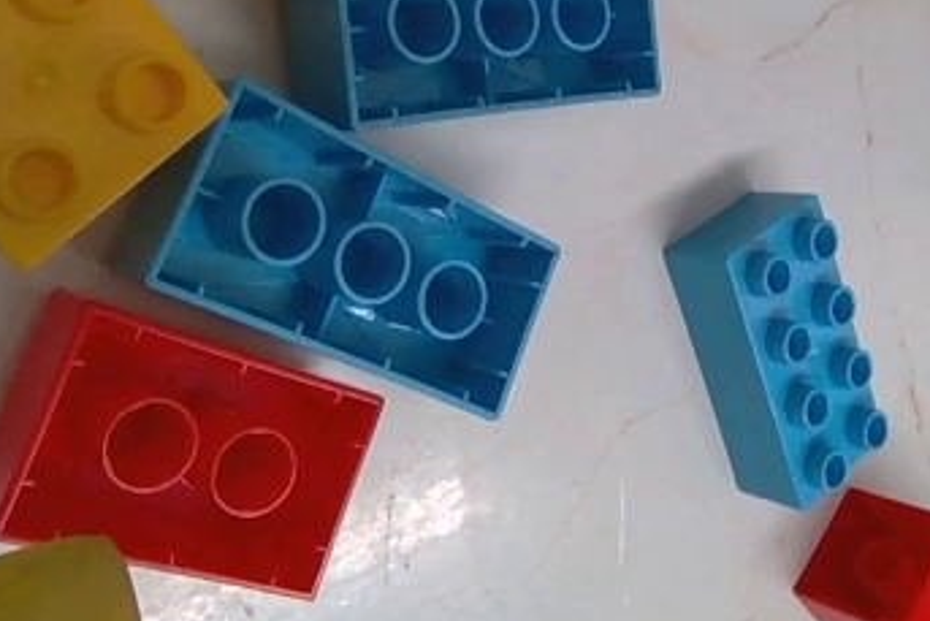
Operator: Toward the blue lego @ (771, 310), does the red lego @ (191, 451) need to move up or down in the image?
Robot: up
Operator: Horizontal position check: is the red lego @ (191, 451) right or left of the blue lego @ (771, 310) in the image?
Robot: left
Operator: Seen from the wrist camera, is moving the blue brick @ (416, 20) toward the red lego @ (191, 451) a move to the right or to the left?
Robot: left
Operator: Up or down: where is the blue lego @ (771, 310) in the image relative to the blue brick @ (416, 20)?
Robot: down
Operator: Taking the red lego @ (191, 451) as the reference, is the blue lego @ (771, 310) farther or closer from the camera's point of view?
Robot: farther
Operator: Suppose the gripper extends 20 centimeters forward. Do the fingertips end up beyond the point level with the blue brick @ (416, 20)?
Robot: yes
